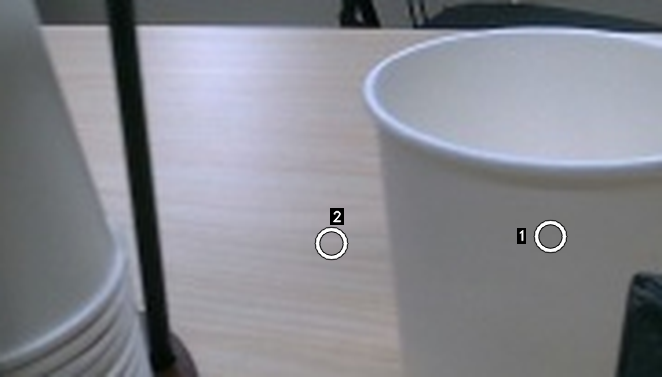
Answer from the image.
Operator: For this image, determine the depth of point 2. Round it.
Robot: Looks like 11 inches.
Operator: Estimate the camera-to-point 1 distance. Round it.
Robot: I'd say 6 inches.
